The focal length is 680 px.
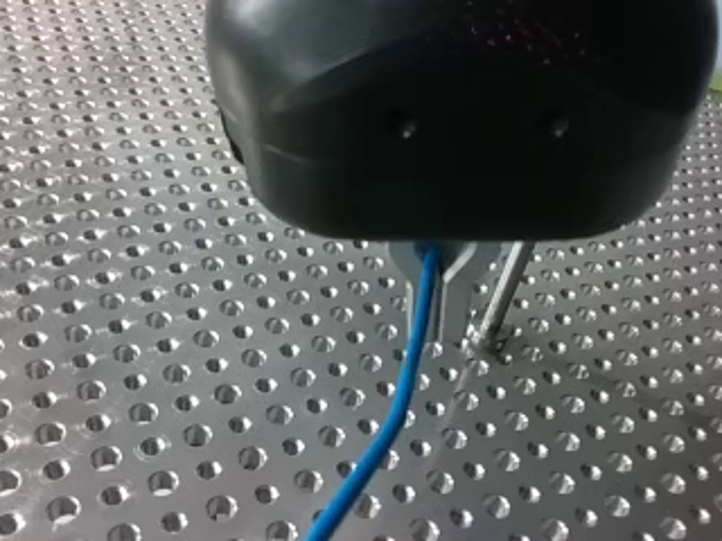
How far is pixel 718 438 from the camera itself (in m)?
0.268

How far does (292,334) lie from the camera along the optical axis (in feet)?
0.891

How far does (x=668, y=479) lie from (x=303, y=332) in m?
0.149

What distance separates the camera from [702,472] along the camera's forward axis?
0.254 m

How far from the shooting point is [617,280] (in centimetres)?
34.0

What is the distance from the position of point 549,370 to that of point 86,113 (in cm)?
27.0

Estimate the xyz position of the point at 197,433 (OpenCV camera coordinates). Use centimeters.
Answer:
(-5.5, 5.5, 23.1)

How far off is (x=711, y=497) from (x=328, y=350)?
0.153 meters

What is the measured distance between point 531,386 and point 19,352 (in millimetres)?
191

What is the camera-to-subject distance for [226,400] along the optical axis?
247 millimetres

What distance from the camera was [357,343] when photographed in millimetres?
278

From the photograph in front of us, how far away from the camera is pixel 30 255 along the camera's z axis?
28.0 centimetres

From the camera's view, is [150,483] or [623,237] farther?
[623,237]

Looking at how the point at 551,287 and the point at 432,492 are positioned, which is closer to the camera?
the point at 432,492

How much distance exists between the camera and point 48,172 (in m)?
0.325

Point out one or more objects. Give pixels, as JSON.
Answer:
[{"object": "blue cable", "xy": [398, 395]}]

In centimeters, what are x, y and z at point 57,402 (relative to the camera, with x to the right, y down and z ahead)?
(-10.0, 4.3, 22.9)

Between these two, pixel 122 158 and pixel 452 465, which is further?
pixel 122 158
